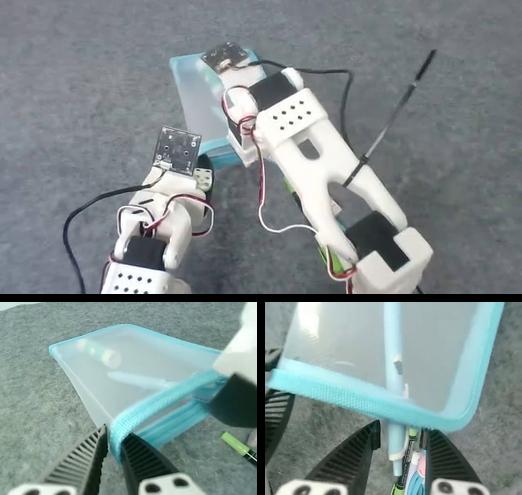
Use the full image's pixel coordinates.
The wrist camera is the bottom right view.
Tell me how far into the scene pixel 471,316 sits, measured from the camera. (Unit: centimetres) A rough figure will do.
Pixel 471,316 sits about 18 cm away.
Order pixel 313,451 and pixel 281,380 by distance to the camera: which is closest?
It looks like pixel 281,380 is nearer.
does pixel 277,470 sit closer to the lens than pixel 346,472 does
No
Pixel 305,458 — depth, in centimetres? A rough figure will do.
About 22 cm from the camera.
